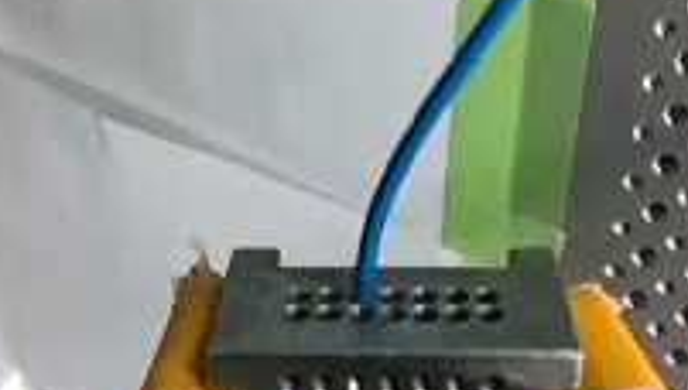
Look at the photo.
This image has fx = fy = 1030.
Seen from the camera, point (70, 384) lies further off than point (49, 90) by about 6 inches.
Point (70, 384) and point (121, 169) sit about 8 inches from each other.
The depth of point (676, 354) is 16 inches.
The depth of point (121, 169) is 20 inches.
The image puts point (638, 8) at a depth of 14 inches.
